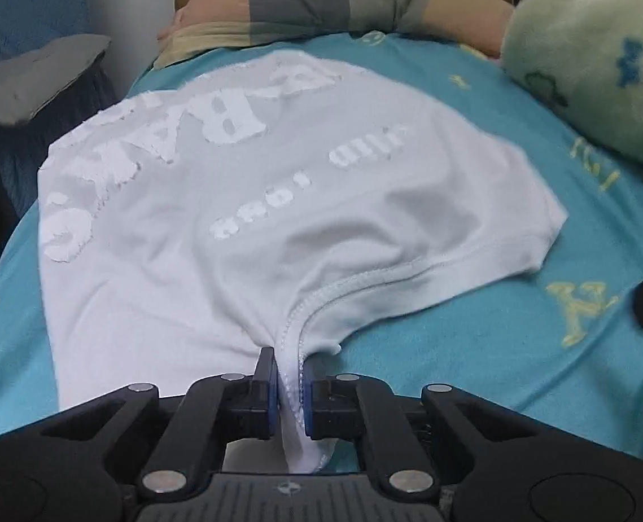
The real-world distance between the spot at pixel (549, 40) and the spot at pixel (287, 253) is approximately 38.7 cm.
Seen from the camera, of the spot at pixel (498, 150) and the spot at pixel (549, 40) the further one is the spot at pixel (549, 40).
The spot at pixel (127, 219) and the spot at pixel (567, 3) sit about 46.9 cm from each other.
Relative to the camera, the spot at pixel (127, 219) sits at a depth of 22.6 cm.
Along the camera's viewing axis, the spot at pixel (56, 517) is 4.4 cm out.
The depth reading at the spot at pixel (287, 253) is 19.2 cm.
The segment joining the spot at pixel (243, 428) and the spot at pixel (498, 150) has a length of 24.2 cm.
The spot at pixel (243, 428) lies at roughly 9.9 cm from the camera.
